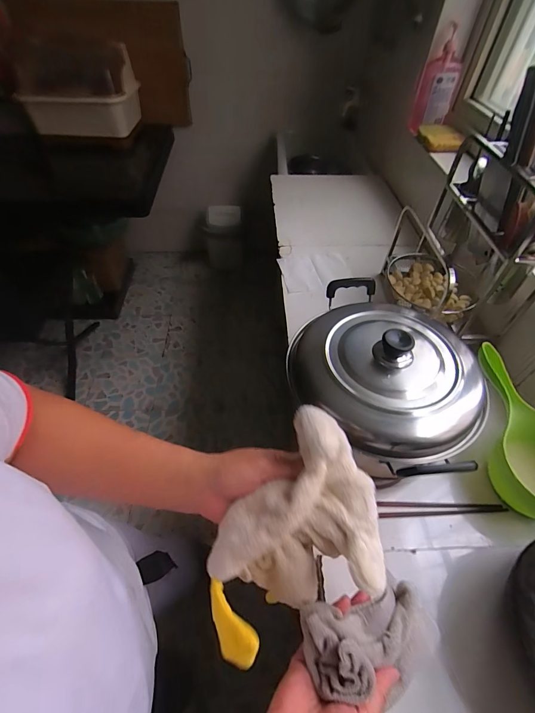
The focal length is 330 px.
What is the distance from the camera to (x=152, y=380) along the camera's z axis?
1609mm

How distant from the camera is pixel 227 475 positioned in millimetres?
297

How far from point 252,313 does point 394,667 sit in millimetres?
1799

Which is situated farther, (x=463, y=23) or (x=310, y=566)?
(x=463, y=23)

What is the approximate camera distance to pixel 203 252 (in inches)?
82.20

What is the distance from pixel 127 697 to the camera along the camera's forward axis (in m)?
0.242

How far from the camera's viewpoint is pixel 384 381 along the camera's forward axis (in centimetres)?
45.1

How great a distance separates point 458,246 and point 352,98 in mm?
981

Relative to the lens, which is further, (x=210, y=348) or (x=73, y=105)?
(x=210, y=348)

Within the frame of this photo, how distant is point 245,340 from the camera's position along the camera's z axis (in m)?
1.929

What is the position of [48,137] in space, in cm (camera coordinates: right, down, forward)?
(-94.2, -94.2, 144.2)

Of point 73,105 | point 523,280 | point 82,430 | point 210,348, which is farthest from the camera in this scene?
point 210,348

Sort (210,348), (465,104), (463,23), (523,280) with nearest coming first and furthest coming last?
(523,280) → (463,23) → (465,104) → (210,348)

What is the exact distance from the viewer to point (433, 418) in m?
0.474

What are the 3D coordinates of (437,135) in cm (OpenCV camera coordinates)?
(49.3, -64.2, 97.2)

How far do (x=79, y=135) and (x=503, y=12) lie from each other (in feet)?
4.926

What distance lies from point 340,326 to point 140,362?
137.3 centimetres

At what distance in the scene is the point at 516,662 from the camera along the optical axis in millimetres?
364

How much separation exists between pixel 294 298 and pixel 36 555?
0.760 m

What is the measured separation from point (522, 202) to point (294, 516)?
24.18 inches

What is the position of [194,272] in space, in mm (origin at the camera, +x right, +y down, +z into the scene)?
(-466, -538, 2134)

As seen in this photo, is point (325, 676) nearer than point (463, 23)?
Yes

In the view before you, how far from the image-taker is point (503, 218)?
57.9 centimetres
